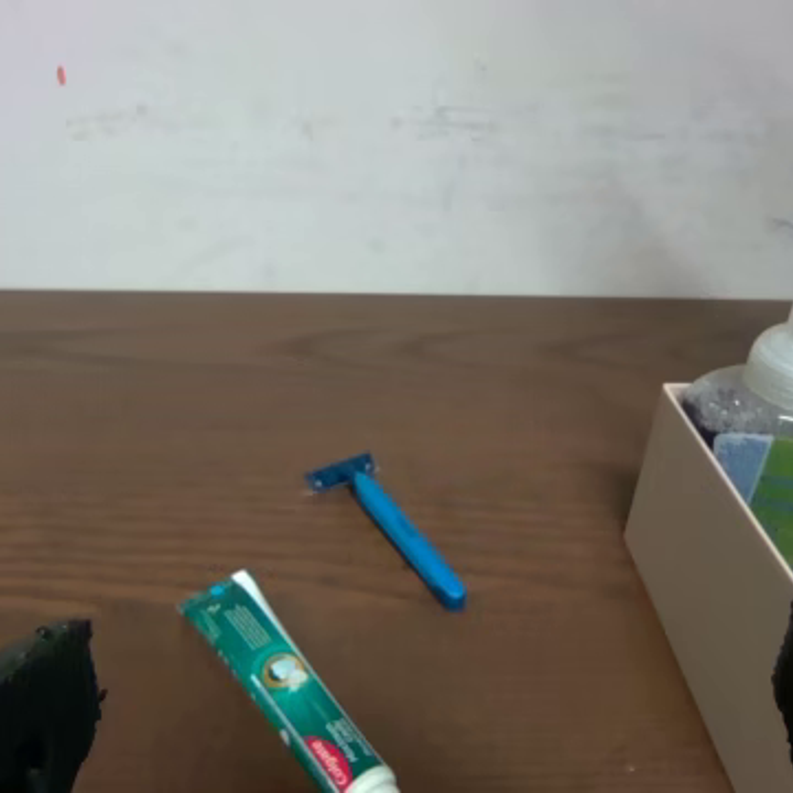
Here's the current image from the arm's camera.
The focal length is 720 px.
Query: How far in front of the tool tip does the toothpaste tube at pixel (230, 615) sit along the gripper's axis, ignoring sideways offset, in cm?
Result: Around 15.7 cm forward.
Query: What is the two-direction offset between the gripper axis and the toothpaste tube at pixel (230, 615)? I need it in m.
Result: It's 0.080 m left and 0.141 m down.
